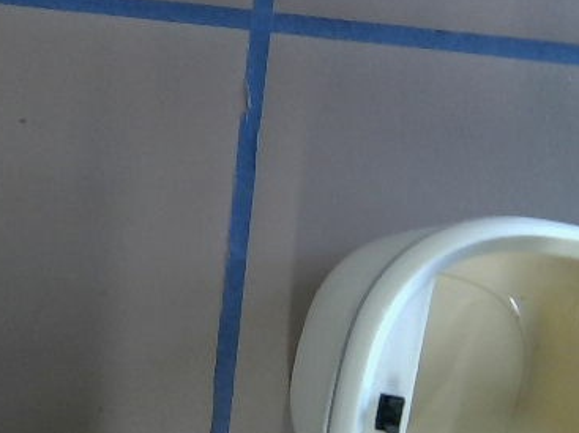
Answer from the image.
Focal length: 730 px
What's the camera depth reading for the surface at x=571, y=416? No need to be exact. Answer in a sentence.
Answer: In camera coordinates, the surface at x=571, y=416 has a depth of 337 mm.
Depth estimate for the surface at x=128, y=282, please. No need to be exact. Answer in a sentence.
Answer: The photo places the surface at x=128, y=282 at a depth of 347 mm.
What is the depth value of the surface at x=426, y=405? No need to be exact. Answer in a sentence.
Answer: The surface at x=426, y=405 is at a depth of 357 mm.
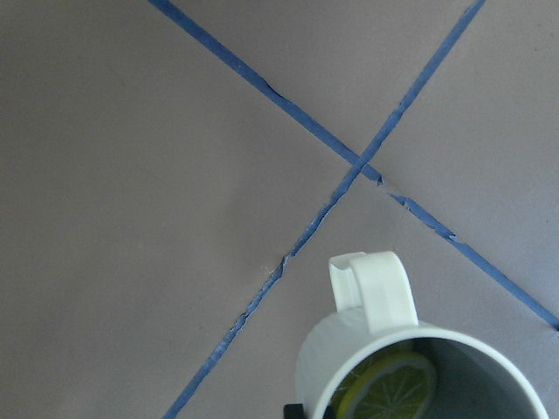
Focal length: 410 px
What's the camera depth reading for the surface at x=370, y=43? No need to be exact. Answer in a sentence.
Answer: In camera coordinates, the surface at x=370, y=43 has a depth of 347 mm.
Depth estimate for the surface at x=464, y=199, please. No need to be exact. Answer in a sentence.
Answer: The photo places the surface at x=464, y=199 at a depth of 390 mm.
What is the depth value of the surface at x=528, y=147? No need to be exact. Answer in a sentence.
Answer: The surface at x=528, y=147 is at a depth of 393 mm.
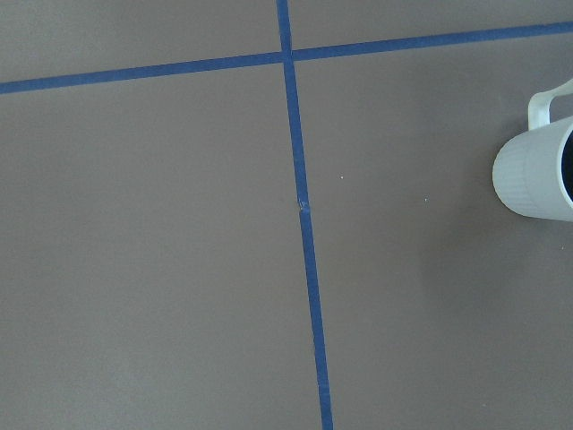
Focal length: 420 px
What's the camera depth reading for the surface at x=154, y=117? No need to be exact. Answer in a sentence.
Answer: In camera coordinates, the surface at x=154, y=117 has a depth of 375 mm.
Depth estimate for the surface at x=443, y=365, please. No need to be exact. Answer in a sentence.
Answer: The photo places the surface at x=443, y=365 at a depth of 384 mm.
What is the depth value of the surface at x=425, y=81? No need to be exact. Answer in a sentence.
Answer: The surface at x=425, y=81 is at a depth of 375 mm.
